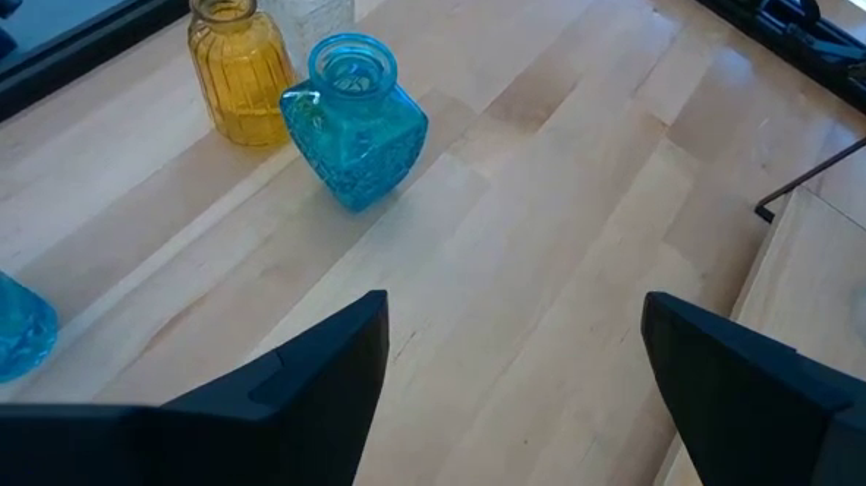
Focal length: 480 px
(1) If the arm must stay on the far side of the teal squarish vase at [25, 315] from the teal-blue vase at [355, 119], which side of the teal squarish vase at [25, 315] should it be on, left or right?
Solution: Left.
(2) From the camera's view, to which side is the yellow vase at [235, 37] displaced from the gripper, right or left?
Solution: Left.
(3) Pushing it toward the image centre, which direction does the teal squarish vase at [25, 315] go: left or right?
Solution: Right.
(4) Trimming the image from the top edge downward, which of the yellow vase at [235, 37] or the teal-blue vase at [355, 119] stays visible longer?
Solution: The teal-blue vase.
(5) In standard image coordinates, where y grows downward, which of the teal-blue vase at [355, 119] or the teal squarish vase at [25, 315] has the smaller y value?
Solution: The teal-blue vase.
